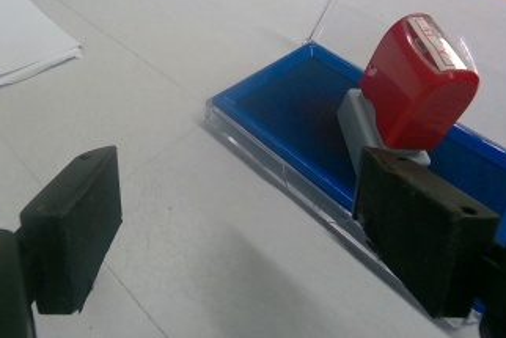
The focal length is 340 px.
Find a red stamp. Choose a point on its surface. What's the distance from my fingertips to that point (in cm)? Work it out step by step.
Where the fingertips would meet: at (233, 175), depth ≈ 11.2 cm
Red stamp: at (420, 82), depth ≈ 11.4 cm
Ahead = object depth - fingertip depth = 11.4 - 11.2 = 0.2 cm
Right of the fingertips ≈ 6.3 cm
Down from the fingertips ≈ -3.1 cm
Distance = sqrt(ahead^2 + right^2 + down^2) = sqrt(0.2^2 + 6.3^2 + (-3.1)^2) = 7.0 cm
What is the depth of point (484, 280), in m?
0.064
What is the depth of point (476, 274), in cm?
6.6
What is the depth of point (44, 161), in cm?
15.8
